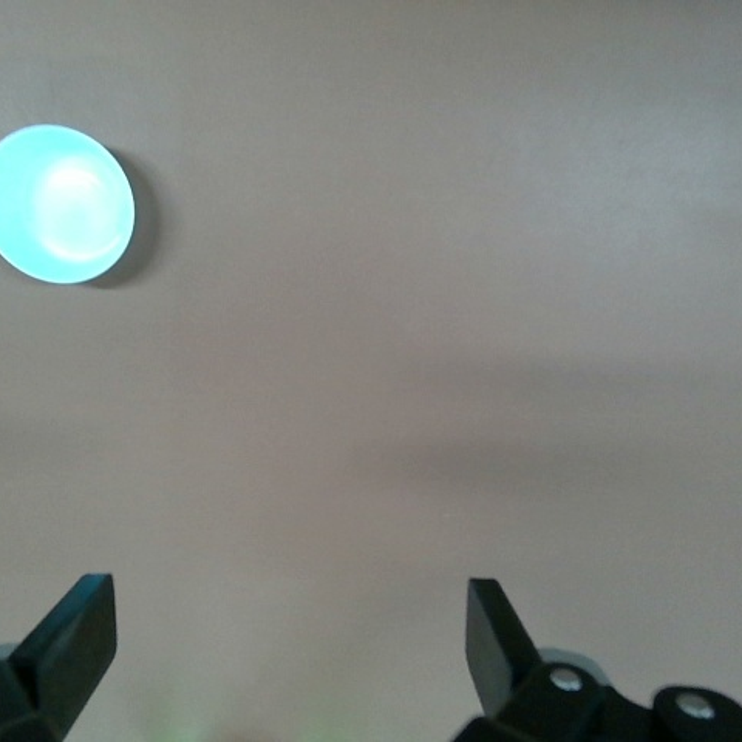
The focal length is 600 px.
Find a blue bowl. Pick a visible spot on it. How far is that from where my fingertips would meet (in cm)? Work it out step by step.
Where the fingertips would meet: pixel (296, 591), depth ~ 16.4 cm
Blue bowl: pixel (56, 206), depth ~ 50.7 cm
Ahead = object depth - fingertip depth = 50.7 - 16.4 = 34.3 cm
Right of the fingertips ~ -22.8 cm
Down from the fingertips ~ -20.2 cm
Distance = sqrt(ahead**2 + right**2 + down**2) = sqrt(34.3**2 + (-22.8)**2 + (-20.2)**2) = 45.9 cm
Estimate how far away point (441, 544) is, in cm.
61.5
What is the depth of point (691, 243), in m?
0.556
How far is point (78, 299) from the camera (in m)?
0.530
